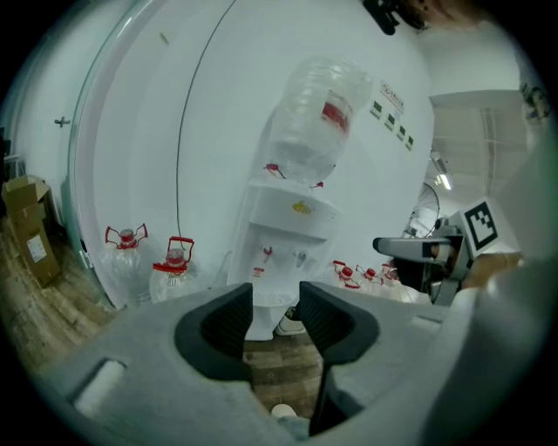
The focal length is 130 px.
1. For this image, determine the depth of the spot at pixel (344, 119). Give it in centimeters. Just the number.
31.5
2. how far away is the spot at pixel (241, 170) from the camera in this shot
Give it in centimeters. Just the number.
53.2
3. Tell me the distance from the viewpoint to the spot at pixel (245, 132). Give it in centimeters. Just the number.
47.8
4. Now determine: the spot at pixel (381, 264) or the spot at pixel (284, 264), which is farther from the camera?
spot at pixel (381, 264)
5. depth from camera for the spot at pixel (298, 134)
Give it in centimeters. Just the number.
31.9
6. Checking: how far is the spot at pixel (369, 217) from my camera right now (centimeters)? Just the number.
76.5
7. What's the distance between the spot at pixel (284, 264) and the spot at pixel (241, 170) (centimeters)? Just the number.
41.9
